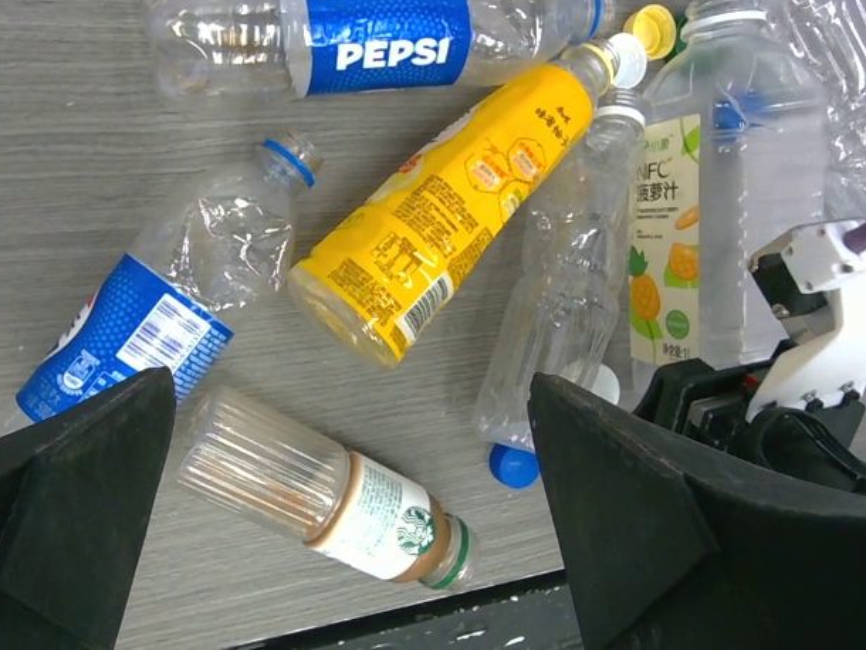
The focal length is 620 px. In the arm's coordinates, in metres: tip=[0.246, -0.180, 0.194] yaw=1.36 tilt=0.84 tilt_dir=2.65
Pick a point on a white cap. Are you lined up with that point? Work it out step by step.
White cap: pixel (629, 50)
Going straight down, the gripper lands at: (249, 322)
Gap right in the image ≈ 0.213 m
Gap up in the image ≈ 0.154 m
Image right, in the arm's axes = (cos(yaw), sin(yaw)) = (cos(1.36), sin(1.36)) = (0.209, 0.978)
Image up, in the arm's axes = (-sin(yaw), cos(yaw)) = (-0.978, 0.209)
Move = gap right × image right + gap up × image up = 0.213 × (0.209, 0.978) + 0.154 × (-0.978, 0.209) = (-0.106, 0.240) m
Target = tip + move = (0.246, -0.180) + (-0.106, 0.240) = (0.140, 0.060) m
Length of the move = √((-0.106)² + 0.240²) = 0.262 m
Lined up (within 0.02 m)? 0.262 ≥ 0.02, so no
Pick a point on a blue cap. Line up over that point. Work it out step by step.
Blue cap: pixel (513, 461)
Going straight down, the gripper lands at: (249, 322)
Gap right in the image ≈ 0.152 m
Gap up in the image ≈ -0.085 m
Image right, in the arm's axes = (cos(yaw), sin(yaw)) = (cos(1.36), sin(1.36)) = (0.209, 0.978)
Image up, in the arm's axes = (-sin(yaw), cos(yaw)) = (-0.978, 0.209)
Move = gap right × image right + gap up × image up = 0.152 × (0.209, 0.978) + (-0.085) × (-0.978, 0.209) = (0.115, 0.131) m
Target = tip + move = (0.246, -0.180) + (0.115, 0.131) = (0.361, -0.049) m
Length of the move = √(0.115² + 0.131²) = 0.174 m
Lined up to begin with (within 0.02 m)? 0.174 ≥ 0.02, so no
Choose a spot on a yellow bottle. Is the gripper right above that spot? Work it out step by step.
Yellow bottle: pixel (384, 273)
Going straight down, the gripper lands at: (249, 322)
Gap right in the image ≈ 0.048 m
Gap up in the image ≈ 0.027 m
Image right, in the arm's axes = (cos(yaw), sin(yaw)) = (cos(1.36), sin(1.36)) = (0.209, 0.978)
Image up, in the arm's axes = (-sin(yaw), cos(yaw)) = (-0.978, 0.209)
Move = gap right × image right + gap up × image up = 0.048 × (0.209, 0.978) + 0.027 × (-0.978, 0.209) = (-0.016, 0.053) m
Target = tip + move = (0.246, -0.180) + (-0.016, 0.053) = (0.230, -0.127) m
Length of the move = √((-0.016)² + 0.053²) = 0.055 m
Lined up (within 0.02 m)? 0.055 ≥ 0.02, so no
